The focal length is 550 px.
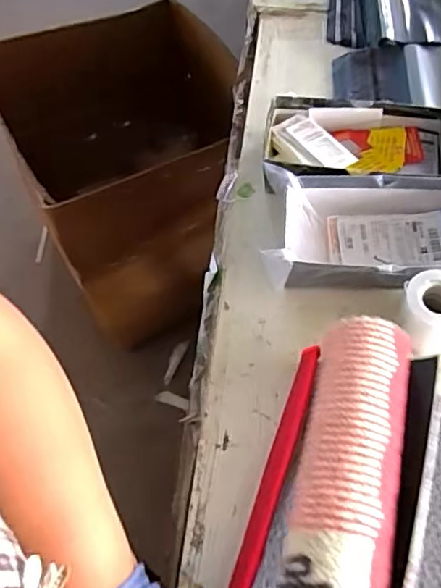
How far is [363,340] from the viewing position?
1.430 feet

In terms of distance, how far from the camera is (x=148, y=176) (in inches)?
42.86

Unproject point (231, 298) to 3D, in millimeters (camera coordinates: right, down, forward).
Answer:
(14, 3, 584)

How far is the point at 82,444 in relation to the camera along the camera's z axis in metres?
0.407

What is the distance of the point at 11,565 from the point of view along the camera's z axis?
265mm

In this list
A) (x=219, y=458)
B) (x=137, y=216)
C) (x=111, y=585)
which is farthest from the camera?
(x=137, y=216)

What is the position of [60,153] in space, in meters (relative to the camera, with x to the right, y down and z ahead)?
(-0.423, -0.387, 1.544)

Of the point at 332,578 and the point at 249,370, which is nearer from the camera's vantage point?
the point at 332,578

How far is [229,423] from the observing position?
0.518 m

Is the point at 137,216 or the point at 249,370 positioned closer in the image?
the point at 249,370

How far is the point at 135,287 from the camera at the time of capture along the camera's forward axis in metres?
1.250

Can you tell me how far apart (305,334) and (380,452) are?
16.5 centimetres

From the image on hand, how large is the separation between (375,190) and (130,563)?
40.4cm

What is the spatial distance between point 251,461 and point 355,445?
0.127 m

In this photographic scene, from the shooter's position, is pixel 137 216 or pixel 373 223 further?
pixel 137 216

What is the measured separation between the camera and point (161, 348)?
4.819ft

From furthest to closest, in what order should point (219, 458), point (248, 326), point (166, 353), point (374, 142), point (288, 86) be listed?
point (166, 353)
point (288, 86)
point (374, 142)
point (248, 326)
point (219, 458)

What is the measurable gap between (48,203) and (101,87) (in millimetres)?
587

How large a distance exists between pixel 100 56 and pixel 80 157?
1.005ft

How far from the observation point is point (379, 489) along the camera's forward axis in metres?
0.390

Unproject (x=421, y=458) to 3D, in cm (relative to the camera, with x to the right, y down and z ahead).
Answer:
(15.7, 12.7, 41.7)

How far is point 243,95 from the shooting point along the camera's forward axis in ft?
2.393

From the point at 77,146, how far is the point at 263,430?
123.4cm
